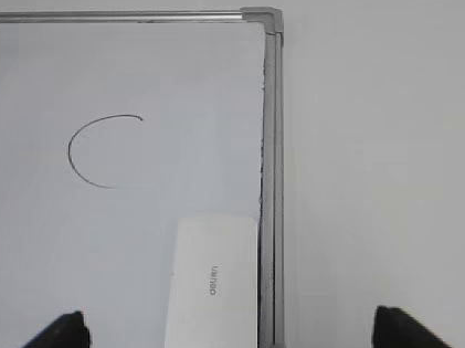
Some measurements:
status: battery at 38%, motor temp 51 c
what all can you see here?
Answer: a whiteboard with a grey frame and a curved mark on it, a white deli eraser, a pale surface around it, and two dark gripper tips.
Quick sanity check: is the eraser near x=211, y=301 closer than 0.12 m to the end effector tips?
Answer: No.
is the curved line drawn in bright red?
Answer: no, it's black
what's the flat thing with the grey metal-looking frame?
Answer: a whiteboard
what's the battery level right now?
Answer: the battery is at 38%.
